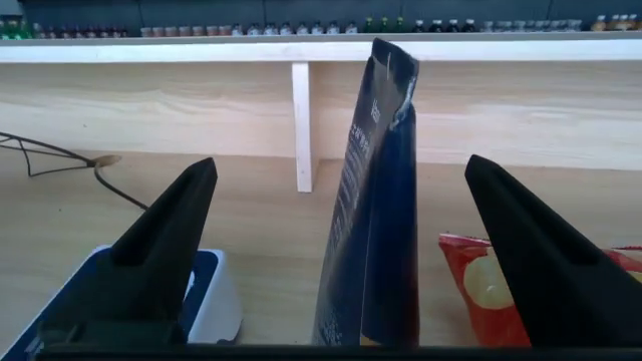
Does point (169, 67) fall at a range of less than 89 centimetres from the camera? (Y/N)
Y

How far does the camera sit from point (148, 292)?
7.0 centimetres

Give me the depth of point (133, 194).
40.6 centimetres

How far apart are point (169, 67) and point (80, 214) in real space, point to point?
21.8 centimetres

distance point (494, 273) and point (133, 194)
39.8 centimetres

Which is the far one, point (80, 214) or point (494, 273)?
point (80, 214)

